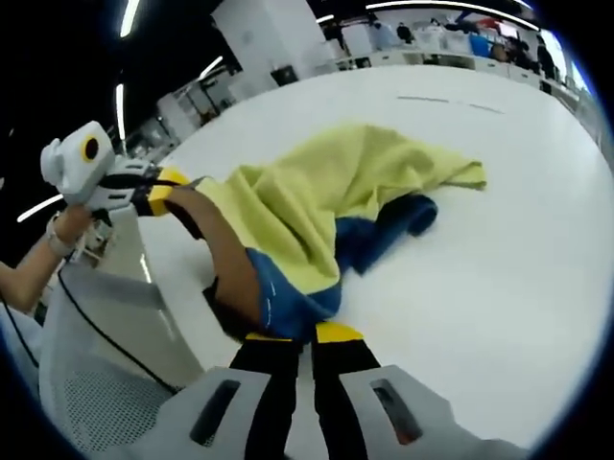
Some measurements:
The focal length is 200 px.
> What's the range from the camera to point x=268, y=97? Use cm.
101.3
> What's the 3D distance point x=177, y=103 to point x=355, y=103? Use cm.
764.5
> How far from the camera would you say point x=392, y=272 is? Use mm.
137
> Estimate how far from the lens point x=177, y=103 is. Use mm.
5035
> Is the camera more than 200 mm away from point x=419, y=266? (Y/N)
N
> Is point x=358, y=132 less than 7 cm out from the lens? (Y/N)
N
